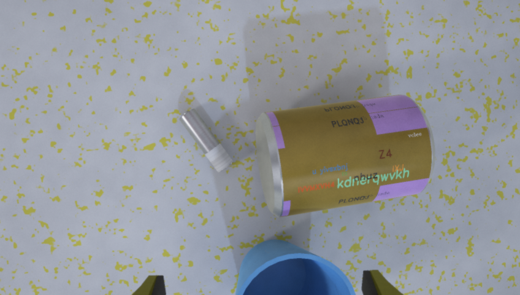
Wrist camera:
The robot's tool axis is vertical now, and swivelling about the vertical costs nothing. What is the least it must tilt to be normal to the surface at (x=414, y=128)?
21 degrees.

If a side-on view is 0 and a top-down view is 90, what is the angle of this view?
81 degrees.

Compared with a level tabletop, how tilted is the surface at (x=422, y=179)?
37 degrees.

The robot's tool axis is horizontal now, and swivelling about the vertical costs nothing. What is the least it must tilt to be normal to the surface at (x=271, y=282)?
90 degrees.

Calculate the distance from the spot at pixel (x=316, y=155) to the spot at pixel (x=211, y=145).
8.7 centimetres.

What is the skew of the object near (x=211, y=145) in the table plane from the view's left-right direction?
54 degrees.

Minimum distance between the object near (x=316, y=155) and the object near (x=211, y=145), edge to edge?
1.9 centimetres.

